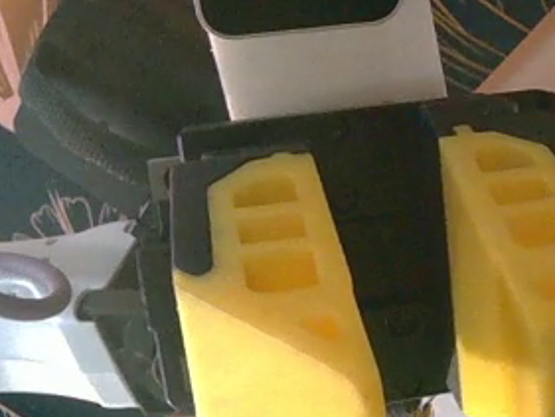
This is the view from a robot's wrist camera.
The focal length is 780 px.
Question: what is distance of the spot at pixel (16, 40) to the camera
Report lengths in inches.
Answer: It's roughly 28.9 in from the lens.

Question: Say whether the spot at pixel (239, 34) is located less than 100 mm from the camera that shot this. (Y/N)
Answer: N

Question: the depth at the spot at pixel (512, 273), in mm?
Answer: Close to 111 mm.

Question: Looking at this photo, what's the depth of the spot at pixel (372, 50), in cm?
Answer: Around 17.2 cm.

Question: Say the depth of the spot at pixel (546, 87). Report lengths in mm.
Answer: 732 mm, roughly.

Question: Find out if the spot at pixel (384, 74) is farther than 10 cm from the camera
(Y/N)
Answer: Y

